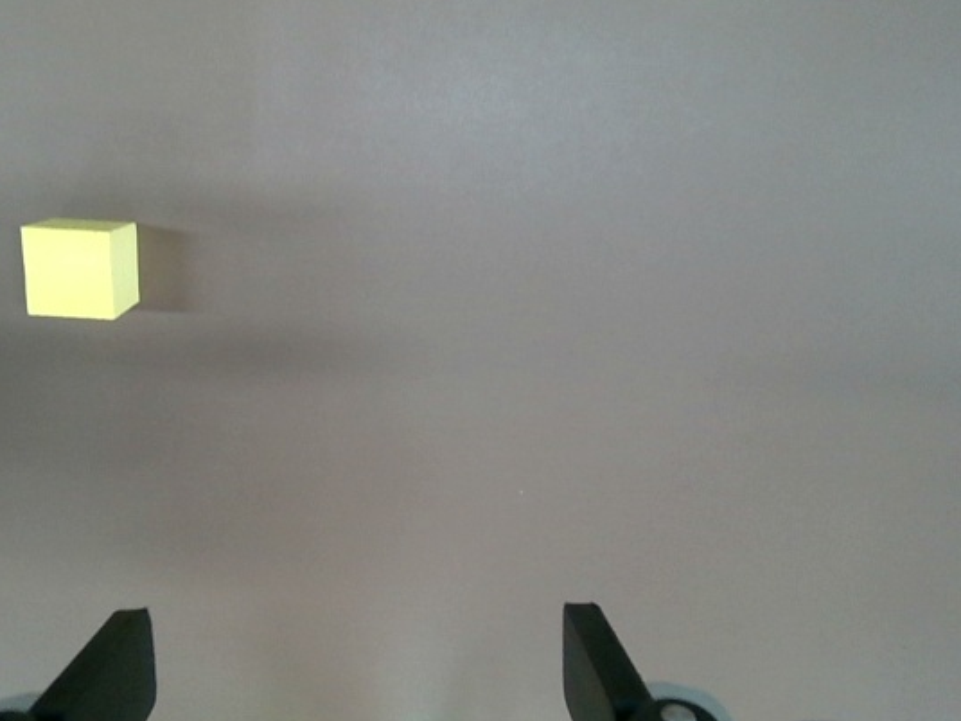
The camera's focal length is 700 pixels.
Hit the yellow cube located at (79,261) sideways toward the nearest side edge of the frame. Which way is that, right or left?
left
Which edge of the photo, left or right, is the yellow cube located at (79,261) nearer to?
left
